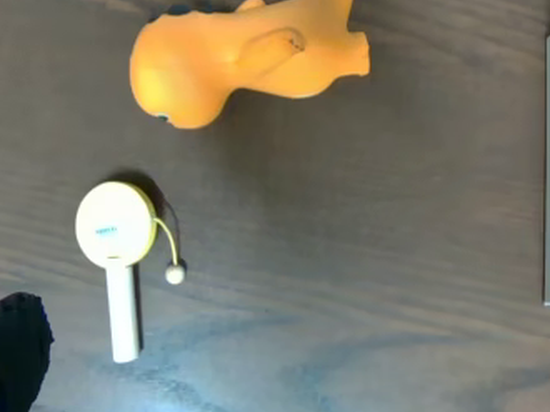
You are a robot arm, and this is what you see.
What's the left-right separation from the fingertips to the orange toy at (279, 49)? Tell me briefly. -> Roughly 0.3 in to the left for the orange toy at (279, 49).
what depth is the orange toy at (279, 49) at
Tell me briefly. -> It's about 11.3 in away.
